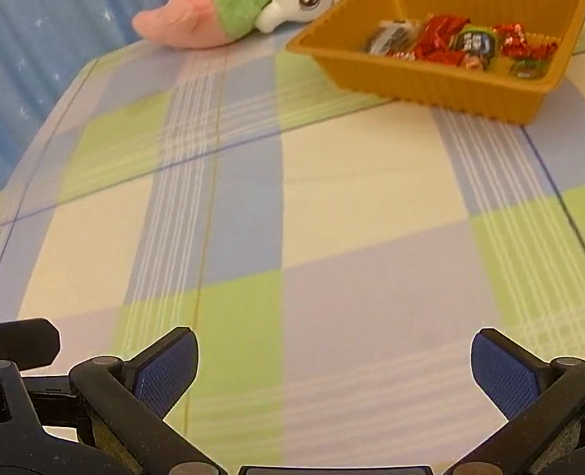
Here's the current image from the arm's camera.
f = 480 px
(1) What distance is there between pixel (392, 303) and the snacks located at (460, 40)?
Solution: Around 30.7 cm.
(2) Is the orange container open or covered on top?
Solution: Open on top
(3) Of the two, pixel (9, 152) and pixel (42, 60), which is closest to the camera?
Solution: Pixel (42, 60) is closest.
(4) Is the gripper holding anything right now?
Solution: No, the gripper's jaws are apart with nothing between them.
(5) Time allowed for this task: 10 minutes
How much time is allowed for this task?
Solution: 10 minutes
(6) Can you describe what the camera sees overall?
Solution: The camera looks down over a surface covered with a checked cloth in pastel green, cream, blue and pale purple. An orange bin with small, colourful wrapped items sits at the upper right, and part of a pink and green soft-looking object with something white beside it shows at the top. Dark gripper parts with blue pads show along the bottom.
(7) Range to pixel (71, 217)?
Solution: The camera is 52.4 cm from pixel (71, 217).
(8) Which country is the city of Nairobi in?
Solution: Nairobi is in Kenya.
(9) depth of the snacks located at (460, 40) relative to pixel (392, 303), how much more
Solution: It's 13.7 cm farther away.
